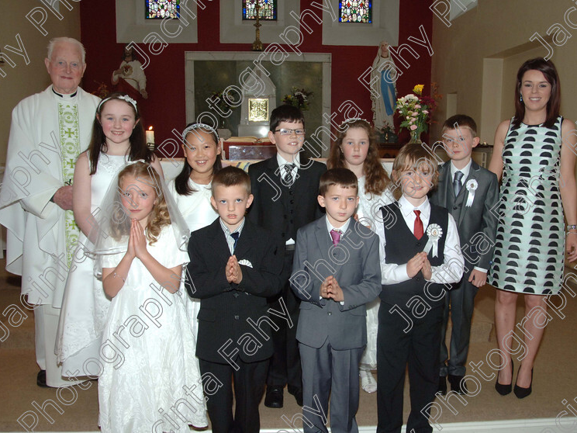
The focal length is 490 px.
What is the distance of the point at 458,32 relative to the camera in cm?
902

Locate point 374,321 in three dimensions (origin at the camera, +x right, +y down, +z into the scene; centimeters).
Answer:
(50, 62, 287)

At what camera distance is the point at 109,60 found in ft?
33.8

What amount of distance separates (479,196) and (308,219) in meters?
0.90

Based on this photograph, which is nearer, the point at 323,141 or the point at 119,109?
the point at 119,109

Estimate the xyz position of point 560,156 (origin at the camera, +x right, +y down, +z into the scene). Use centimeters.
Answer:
(142, -32, 255)

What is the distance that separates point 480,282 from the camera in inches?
101

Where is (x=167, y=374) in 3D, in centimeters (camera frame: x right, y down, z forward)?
(-53, 69, 214)

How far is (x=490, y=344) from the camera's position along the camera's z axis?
11.5 ft

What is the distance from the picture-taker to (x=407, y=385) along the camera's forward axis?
9.65 feet

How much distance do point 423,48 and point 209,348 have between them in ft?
34.1

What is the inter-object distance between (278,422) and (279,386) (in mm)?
206

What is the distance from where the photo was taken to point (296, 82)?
10.5 metres

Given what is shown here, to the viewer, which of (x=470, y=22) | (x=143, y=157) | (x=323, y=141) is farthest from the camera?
(x=323, y=141)

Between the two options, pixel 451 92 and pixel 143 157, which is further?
pixel 451 92

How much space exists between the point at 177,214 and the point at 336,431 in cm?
118

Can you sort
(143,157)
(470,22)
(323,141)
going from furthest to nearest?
(323,141) > (470,22) > (143,157)

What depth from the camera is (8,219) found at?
2950 millimetres

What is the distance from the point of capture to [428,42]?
10.9m

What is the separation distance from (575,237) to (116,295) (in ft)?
7.61

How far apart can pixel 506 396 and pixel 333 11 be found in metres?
9.54

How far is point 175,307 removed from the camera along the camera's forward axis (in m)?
2.17
